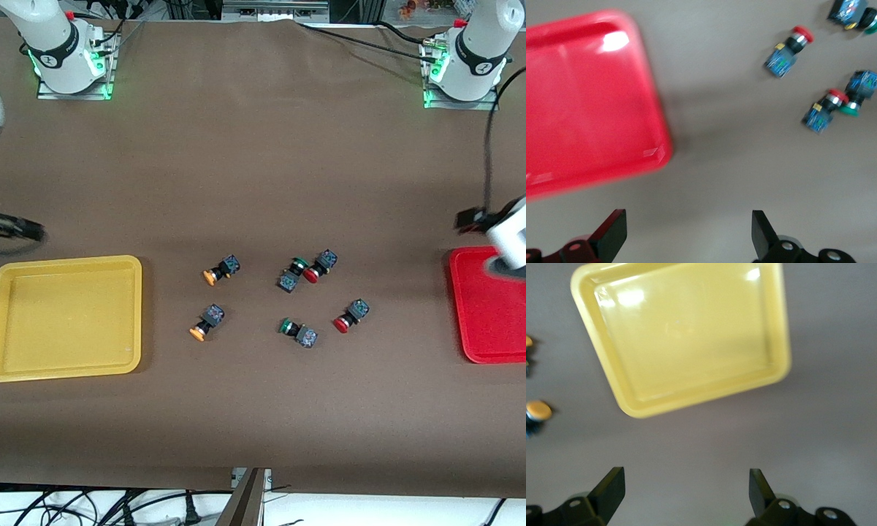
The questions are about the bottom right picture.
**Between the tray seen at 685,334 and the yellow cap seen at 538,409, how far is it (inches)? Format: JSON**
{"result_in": 12.2}

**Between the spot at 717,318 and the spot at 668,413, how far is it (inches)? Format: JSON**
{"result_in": 8.5}

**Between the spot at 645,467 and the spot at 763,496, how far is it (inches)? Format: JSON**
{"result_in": 16.6}

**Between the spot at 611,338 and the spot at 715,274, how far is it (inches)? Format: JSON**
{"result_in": 8.6}

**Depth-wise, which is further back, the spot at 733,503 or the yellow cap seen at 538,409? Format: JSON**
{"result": "spot at 733,503"}

